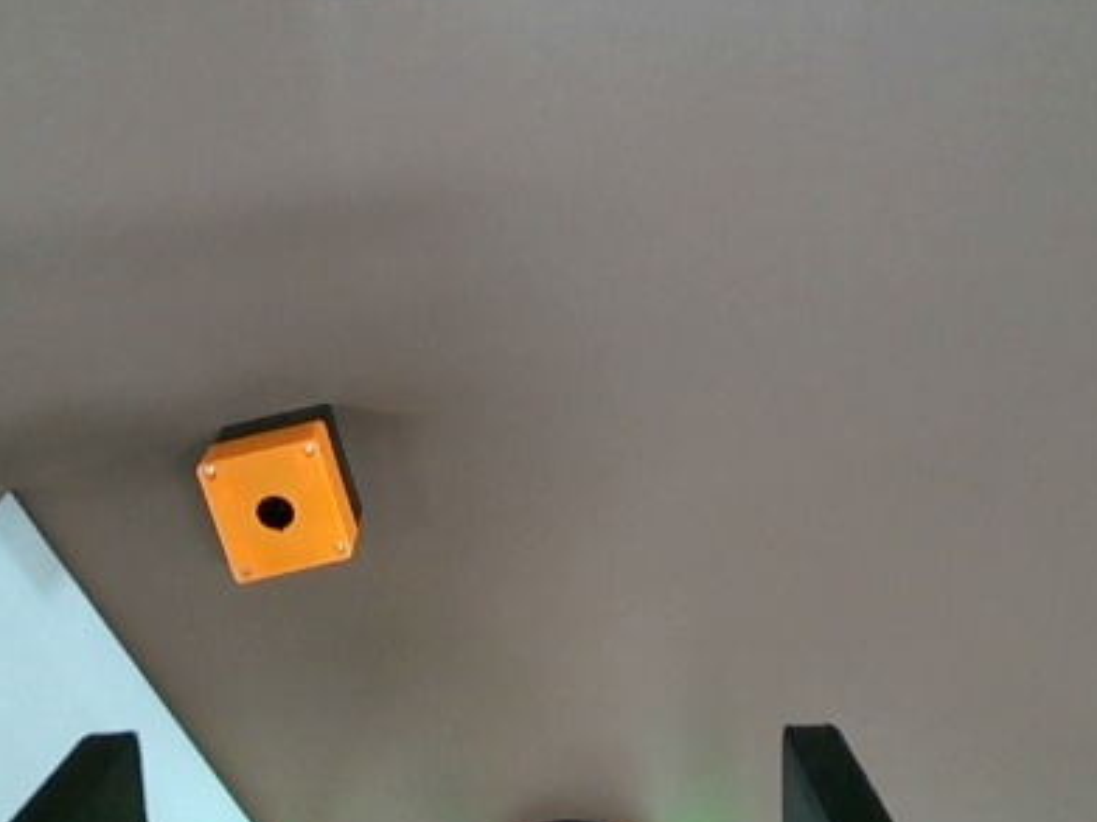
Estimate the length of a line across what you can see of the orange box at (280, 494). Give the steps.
True size ~ 8.9 cm
Opposite edges: (258, 423), (303, 568)
Apparent size = sqrt((303 - 258)**2 + (568 - 423)**2) = 152 px
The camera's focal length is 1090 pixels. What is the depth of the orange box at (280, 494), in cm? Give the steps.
Distance from the camera = focal length * true size / apparent size = 1090 * 8.9 / 152 = 63.8 cm
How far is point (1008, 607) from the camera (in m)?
0.74
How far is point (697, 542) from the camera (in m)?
0.71
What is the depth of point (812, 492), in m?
0.71
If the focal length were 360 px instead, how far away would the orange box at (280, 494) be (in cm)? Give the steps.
Distance from the camera = focal length * true size / apparent size = 360 * 8.9 / 152 = 21.1 cm
